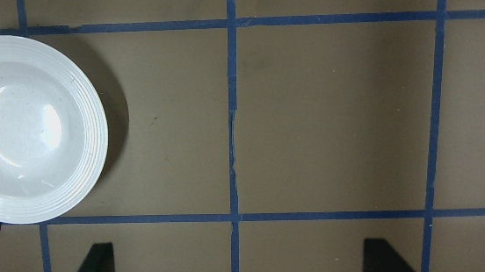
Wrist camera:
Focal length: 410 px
### How much more forward travel do the fingers need to be level with the round plate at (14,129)? A rough figure will do.
Approx. 334 mm.

### Should you shift left or right to be lined up with the round plate?
Looks like left.

